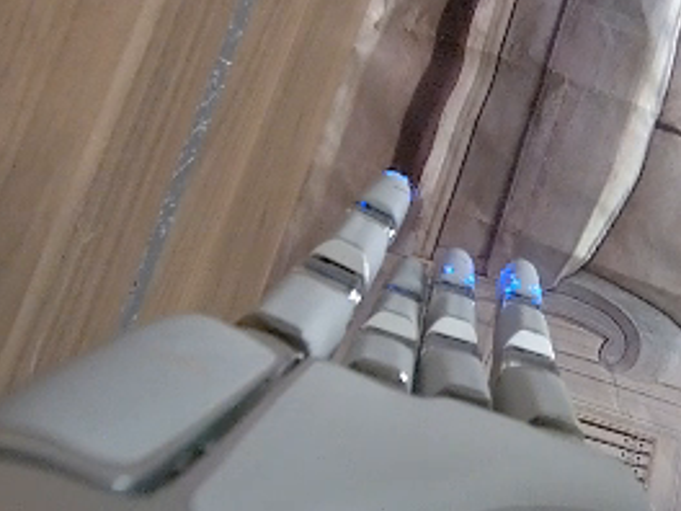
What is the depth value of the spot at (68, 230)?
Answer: 28.0 centimeters
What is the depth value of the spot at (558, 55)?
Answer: 53.4 centimeters
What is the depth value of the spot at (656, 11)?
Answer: 51.3 centimeters
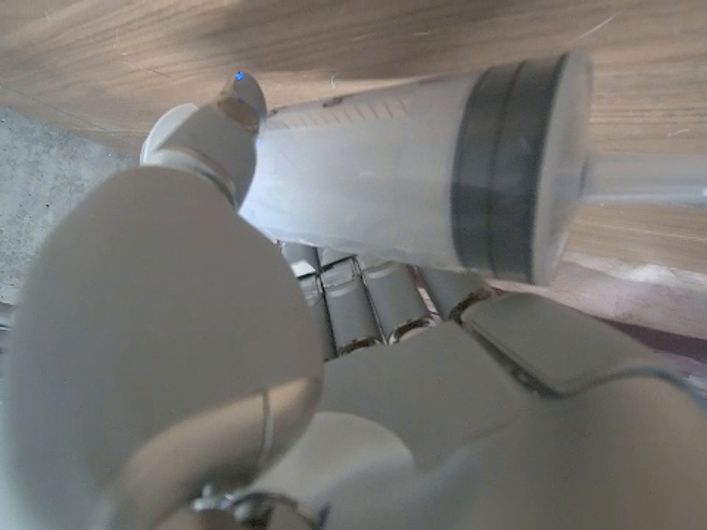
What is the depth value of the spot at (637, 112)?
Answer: 16.7 centimeters
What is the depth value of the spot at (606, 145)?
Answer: 20.2 centimeters
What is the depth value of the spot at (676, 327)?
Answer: 46.3 centimeters
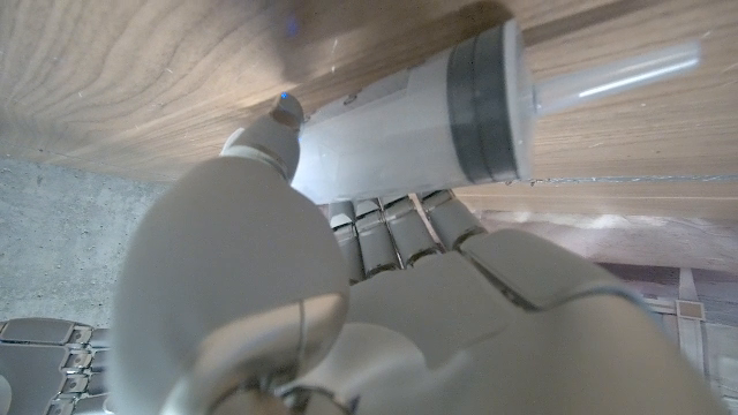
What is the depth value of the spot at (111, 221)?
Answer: 68.5 centimeters
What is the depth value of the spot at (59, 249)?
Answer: 61.1 centimeters
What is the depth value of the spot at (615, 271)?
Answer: 44.5 centimeters
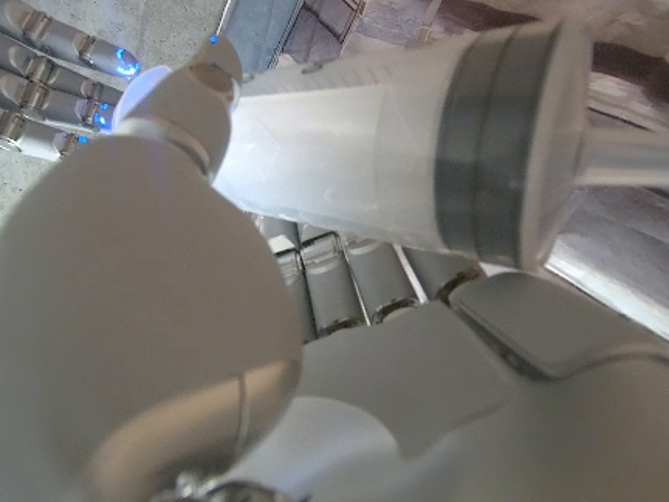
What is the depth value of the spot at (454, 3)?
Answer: 50.2 centimeters
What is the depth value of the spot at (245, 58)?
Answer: 77.1 centimeters
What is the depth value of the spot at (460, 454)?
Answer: 5.4 centimeters
